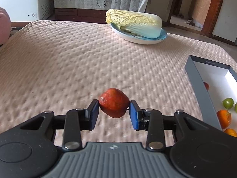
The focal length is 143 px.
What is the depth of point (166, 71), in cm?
34.0
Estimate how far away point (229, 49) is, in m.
2.04
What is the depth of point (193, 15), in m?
2.84
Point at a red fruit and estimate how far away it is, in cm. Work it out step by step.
Location: (113, 103)
Edges: (102, 93), (125, 112)
Span in pixels = √((125 − 102)² + (112 − 93)²) = 30 px
True span ≈ 3.1 cm
Distance = focal length × true span / span in pixels = 143 × 3.1 / 30 = 14.8 cm
